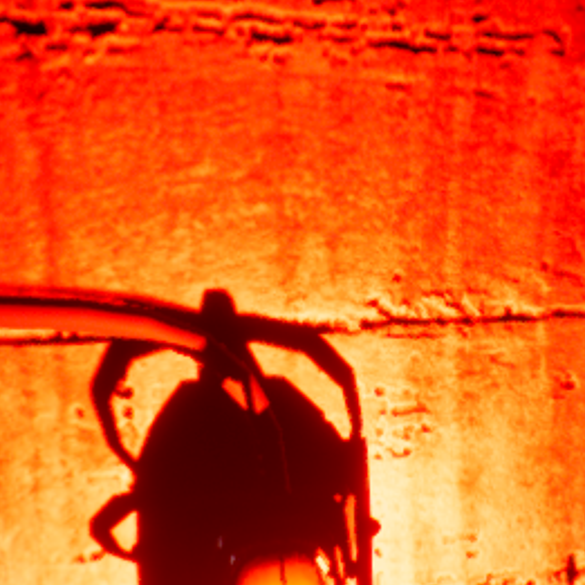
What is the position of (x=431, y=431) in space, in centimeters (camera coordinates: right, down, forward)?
(17, 17, 86)

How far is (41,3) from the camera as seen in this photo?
28.5 inches

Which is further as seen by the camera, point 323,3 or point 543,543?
point 543,543

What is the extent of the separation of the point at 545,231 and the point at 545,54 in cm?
20

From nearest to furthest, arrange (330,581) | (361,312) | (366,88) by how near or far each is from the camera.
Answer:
(330,581) → (366,88) → (361,312)

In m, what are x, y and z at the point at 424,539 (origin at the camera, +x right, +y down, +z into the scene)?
(0.17, 0.31, 0.86)

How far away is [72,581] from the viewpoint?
0.82 metres

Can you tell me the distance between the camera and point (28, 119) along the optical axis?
760 mm

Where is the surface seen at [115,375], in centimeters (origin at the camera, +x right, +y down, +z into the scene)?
(-19, 9, 81)

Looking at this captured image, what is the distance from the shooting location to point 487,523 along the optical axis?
871mm

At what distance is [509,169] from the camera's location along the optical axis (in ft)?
2.71

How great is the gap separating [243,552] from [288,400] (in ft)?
0.60

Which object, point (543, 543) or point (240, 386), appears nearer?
point (240, 386)

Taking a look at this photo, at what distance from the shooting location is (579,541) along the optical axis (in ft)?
2.90

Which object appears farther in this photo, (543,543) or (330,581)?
(543,543)

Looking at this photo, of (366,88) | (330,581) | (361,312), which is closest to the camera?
(330,581)

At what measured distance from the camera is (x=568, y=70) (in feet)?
2.61

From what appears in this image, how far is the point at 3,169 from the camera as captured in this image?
768mm

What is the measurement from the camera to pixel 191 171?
2.58 ft

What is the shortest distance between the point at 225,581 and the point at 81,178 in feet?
1.44

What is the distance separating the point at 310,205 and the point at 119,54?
0.24 metres

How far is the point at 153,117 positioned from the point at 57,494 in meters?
0.42

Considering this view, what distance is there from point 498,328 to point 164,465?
427 millimetres
